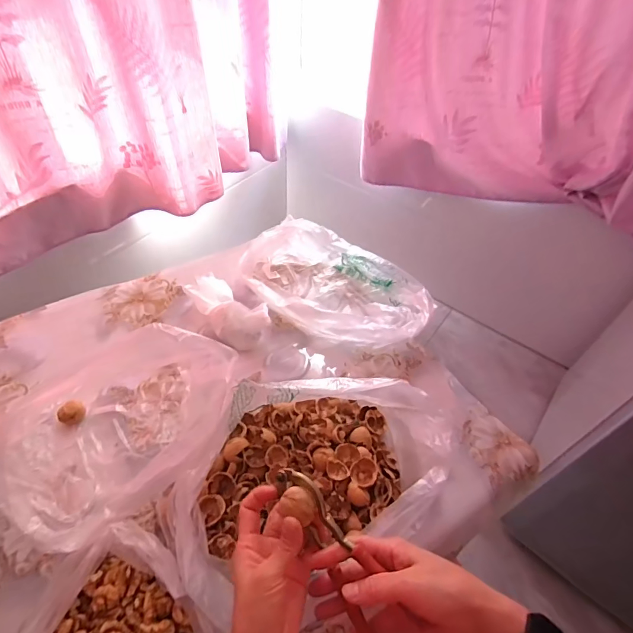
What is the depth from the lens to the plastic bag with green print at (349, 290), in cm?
70.1
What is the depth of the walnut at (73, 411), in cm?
54.8
